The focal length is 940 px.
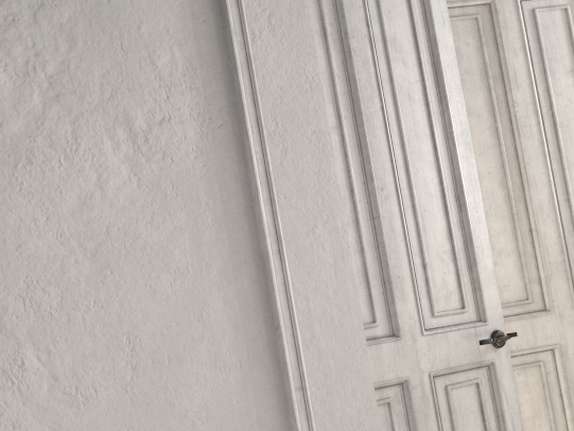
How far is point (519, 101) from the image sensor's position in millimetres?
4762

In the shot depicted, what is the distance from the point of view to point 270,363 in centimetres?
345

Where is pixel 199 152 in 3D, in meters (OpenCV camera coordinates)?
(-0.32, -0.23, 3.49)

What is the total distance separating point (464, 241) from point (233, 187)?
1.16 meters

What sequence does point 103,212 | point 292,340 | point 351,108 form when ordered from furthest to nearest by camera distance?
1. point 351,108
2. point 292,340
3. point 103,212

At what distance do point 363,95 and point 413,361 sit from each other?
1.13m

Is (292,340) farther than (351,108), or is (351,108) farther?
(351,108)

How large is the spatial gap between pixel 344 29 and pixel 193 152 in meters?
0.95

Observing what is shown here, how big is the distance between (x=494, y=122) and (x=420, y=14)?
2.57 ft

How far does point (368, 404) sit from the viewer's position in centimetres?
363

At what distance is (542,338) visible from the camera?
4567mm

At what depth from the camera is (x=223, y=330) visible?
3.38 meters

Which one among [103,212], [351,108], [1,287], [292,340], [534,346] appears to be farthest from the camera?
[534,346]

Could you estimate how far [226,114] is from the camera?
141 inches

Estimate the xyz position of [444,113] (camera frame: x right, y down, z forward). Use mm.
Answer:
(700, -454, 4215)

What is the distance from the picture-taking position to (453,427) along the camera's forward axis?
12.7 ft

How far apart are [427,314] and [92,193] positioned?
151cm

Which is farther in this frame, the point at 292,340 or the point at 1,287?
the point at 292,340

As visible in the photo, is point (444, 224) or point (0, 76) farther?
point (444, 224)

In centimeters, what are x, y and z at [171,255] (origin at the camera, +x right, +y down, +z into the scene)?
(-41, 14, 334)

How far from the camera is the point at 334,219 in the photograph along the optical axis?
3735mm

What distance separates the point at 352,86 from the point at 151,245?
3.88 feet

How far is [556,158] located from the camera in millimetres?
4760
